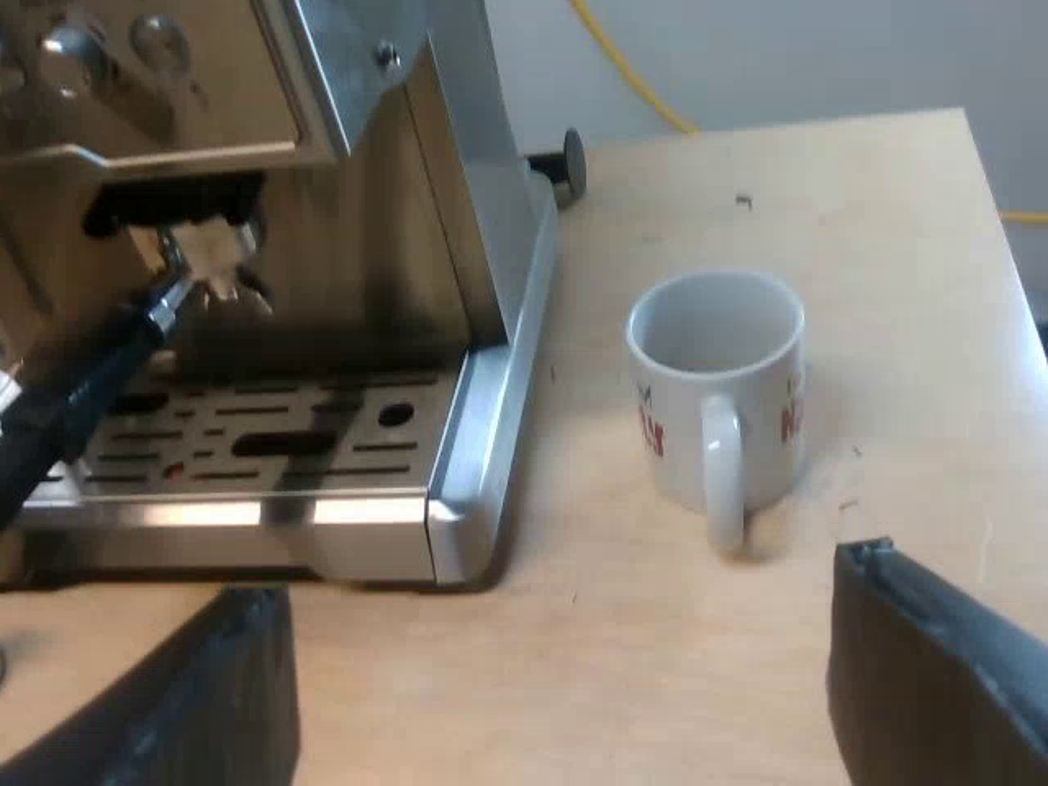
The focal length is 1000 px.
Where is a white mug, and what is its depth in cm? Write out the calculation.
Location: (714, 336)
Opposite edges: (713, 270), (719, 547)
Size in the image = sqrt((719 - 713)^2 + (547 - 270)^2) = 277 px
True size ≈ 13.6 cm
Distance = focal length * true size / size in the image = 1000 * 13.6 / 277 = 49.1 cm
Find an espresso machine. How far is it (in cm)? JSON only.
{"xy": [289, 184], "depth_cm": 49.3}
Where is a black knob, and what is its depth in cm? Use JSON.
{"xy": [565, 167], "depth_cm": 71.7}
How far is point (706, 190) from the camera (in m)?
0.716
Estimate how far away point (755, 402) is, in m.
0.444
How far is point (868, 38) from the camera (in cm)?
118.1
